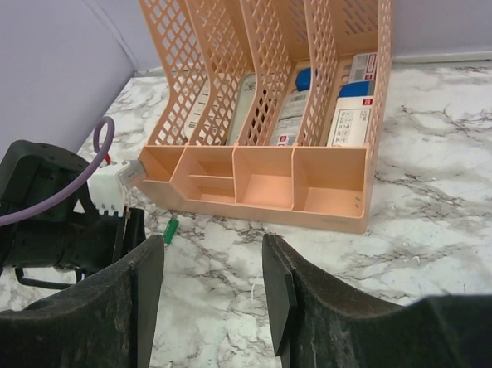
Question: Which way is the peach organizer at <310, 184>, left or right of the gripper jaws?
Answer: Right, as far as I can tell.

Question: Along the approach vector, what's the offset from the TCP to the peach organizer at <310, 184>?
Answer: Approximately 8.5 in.

